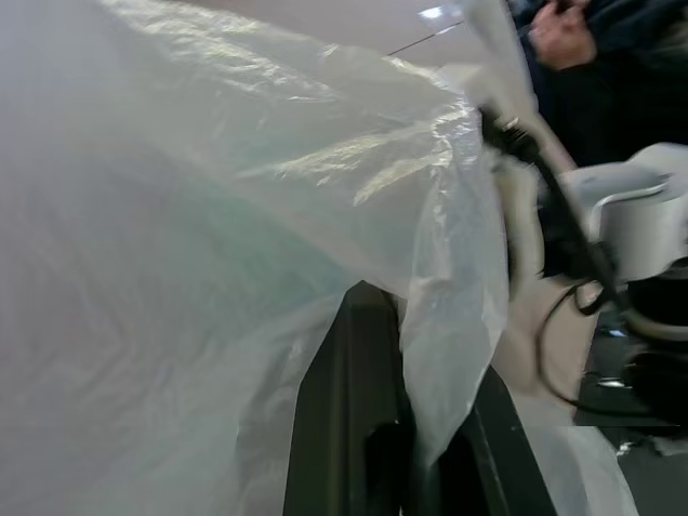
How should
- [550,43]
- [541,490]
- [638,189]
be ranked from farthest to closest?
[550,43] > [638,189] > [541,490]

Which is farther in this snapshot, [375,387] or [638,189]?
[638,189]

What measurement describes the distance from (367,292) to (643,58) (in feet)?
3.400

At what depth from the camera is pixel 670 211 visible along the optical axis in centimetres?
20.6

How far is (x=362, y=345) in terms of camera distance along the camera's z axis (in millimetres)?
65

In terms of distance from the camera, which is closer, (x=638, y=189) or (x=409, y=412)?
(x=409, y=412)

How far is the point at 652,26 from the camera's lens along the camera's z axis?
871 mm

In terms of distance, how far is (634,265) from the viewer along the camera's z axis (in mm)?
220

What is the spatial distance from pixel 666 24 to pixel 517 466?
115.2 centimetres

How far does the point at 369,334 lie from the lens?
0.067 meters

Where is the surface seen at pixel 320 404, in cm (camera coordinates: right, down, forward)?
(-0.3, 2.1, 6.1)

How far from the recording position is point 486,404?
6.1 cm

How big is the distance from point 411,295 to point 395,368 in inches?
0.49

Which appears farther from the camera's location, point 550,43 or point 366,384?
point 550,43

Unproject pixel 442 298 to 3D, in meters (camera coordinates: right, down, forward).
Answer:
(0.016, 0.006, 0.068)

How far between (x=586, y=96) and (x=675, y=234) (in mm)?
764

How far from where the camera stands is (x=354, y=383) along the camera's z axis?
60 millimetres

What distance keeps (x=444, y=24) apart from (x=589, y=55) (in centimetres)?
47.6

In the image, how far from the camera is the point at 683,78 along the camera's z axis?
801mm

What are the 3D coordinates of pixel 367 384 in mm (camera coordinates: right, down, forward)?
(3, 18, 60)

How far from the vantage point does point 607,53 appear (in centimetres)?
85.3

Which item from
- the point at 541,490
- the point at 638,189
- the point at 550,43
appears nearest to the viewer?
the point at 541,490
